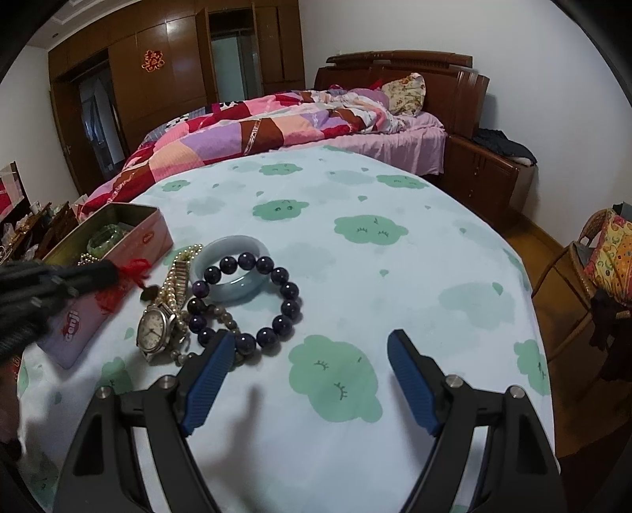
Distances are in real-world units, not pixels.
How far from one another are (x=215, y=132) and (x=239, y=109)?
0.33 m

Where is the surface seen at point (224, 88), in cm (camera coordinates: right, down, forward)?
(-131.8, -284.0, 283.7)

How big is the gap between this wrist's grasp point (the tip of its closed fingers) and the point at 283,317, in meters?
0.03

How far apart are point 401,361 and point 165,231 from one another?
0.26 metres

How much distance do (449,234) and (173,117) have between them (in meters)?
3.40

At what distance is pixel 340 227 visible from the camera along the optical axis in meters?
0.23

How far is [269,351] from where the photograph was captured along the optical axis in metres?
0.15

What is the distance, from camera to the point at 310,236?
22.8 centimetres

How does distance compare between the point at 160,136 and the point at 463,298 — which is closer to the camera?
the point at 463,298

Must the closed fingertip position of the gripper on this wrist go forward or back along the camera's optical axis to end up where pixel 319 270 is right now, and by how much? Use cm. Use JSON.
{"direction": "forward", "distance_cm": 6.7}

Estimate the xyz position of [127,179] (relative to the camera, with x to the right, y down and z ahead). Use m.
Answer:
(-0.715, -0.357, 0.713)

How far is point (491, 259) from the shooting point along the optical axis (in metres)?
0.17

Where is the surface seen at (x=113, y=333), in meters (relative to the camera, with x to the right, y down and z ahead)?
(-0.172, 0.057, 0.158)

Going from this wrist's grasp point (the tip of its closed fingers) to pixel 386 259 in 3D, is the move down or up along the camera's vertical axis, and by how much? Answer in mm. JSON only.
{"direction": "up", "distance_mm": 45}

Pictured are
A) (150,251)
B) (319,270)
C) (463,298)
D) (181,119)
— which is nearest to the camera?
(463,298)

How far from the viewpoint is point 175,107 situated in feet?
7.29

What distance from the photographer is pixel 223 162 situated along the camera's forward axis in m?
0.41

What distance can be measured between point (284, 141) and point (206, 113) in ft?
4.15

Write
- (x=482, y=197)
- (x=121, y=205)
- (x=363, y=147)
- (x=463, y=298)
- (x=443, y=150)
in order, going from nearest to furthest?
(x=463, y=298) < (x=121, y=205) < (x=363, y=147) < (x=482, y=197) < (x=443, y=150)

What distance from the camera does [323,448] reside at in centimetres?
9.7

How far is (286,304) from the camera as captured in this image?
162 millimetres

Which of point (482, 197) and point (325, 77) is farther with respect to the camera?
point (325, 77)

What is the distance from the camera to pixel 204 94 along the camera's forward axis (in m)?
2.32

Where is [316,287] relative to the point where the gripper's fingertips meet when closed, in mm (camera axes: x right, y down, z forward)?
(5, -23, 54)

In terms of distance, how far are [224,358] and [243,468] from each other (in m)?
0.06

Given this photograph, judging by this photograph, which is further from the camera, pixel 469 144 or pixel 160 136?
pixel 160 136

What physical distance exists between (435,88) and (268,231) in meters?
1.72
